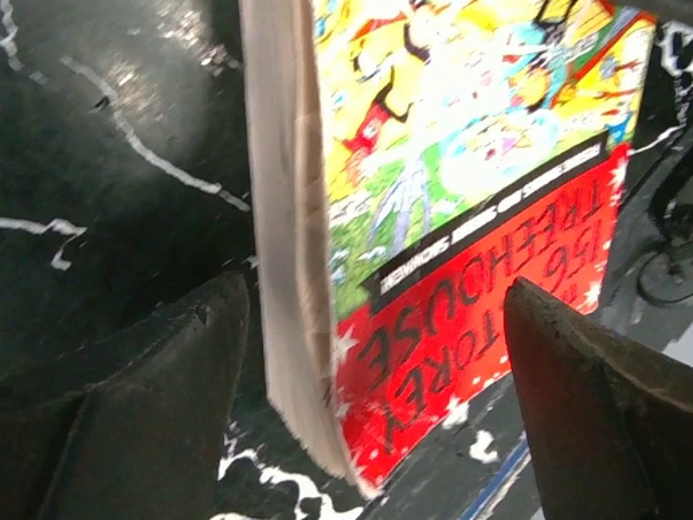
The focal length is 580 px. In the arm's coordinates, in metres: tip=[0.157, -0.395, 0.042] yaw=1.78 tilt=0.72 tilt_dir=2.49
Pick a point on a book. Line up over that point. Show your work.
Book: at (446, 55)
Spot straight below the gripper: (373, 284)
Gap right in the picture ≈ 0.019 m
Gap up in the picture ≈ 0.055 m
Picture right, in the arm's axes = (cos(yaw), sin(yaw)) = (cos(1.78), sin(1.78)) = (-0.208, 0.978)
Picture up, in the arm's axes = (-sin(yaw), cos(yaw)) = (-0.978, -0.208)
Move = gap right · picture right + gap up · picture up = 0.019 · (-0.208, 0.978) + 0.055 · (-0.978, -0.208) = (-0.058, 0.007) m
New position = tip + move = (0.157, -0.395) + (-0.058, 0.007) = (0.099, -0.388) m
Length of the move = √((-0.058)² + 0.007²) = 0.058 m
Lined up before moving (within 0.02 m)? 0.058 ≥ 0.02, so no
